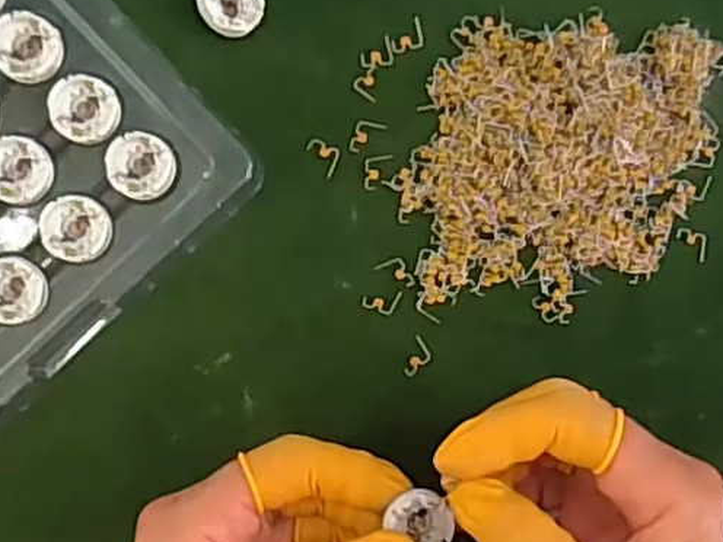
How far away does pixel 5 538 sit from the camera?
30.9 cm

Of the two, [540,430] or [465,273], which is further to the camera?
[465,273]

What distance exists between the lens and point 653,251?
0.31 m

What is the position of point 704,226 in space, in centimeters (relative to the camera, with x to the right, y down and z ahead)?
(13.6, -1.7, 31.8)

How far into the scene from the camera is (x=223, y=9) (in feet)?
1.01

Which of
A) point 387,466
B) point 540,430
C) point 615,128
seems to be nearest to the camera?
point 540,430

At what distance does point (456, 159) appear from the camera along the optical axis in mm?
308

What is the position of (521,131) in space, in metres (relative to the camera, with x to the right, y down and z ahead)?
(0.059, -0.050, 0.302)

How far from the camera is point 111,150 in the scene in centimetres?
30.2

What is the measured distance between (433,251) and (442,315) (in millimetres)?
25

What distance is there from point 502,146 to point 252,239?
9.8cm

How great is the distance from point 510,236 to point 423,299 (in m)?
0.04

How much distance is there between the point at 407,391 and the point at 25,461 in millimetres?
142

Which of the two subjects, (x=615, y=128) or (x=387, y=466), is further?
(x=615, y=128)

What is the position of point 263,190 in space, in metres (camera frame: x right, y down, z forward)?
(-0.035, -0.029, 0.314)

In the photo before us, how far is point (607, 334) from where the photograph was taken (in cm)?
31.5

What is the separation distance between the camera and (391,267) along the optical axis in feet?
1.03

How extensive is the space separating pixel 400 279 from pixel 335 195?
0.129ft

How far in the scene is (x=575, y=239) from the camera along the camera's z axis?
31.2 cm

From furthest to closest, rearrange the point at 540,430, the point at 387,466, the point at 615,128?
the point at 615,128
the point at 387,466
the point at 540,430

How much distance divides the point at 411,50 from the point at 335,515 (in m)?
0.17

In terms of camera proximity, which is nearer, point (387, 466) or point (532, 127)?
point (387, 466)

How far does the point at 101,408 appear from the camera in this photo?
31.1 centimetres
